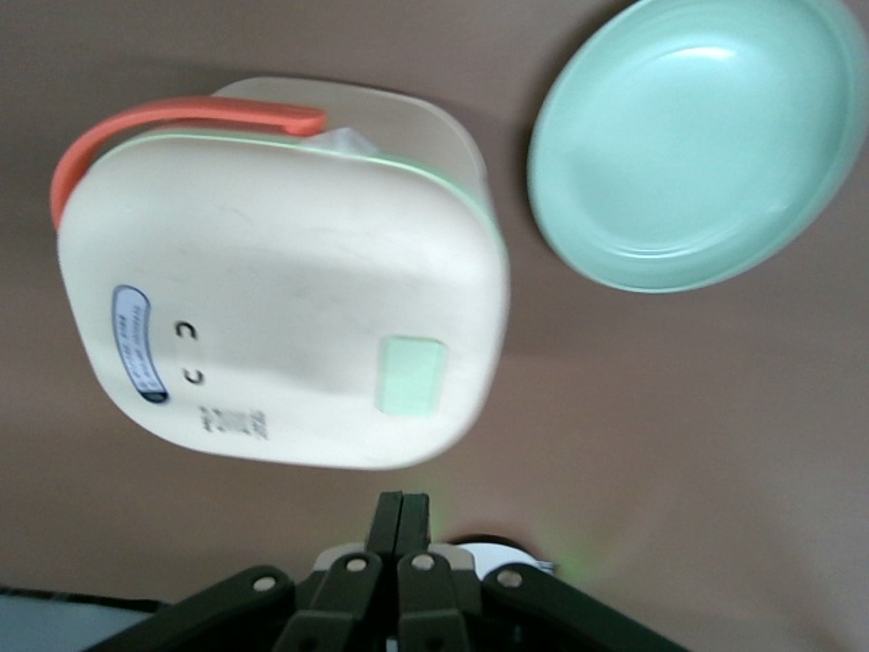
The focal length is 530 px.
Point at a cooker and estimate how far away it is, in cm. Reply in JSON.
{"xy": [272, 285], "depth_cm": 20.1}
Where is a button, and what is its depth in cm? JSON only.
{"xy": [413, 374], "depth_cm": 22.7}
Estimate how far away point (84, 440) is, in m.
0.526
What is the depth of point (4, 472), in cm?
55.6
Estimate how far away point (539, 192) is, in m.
0.348
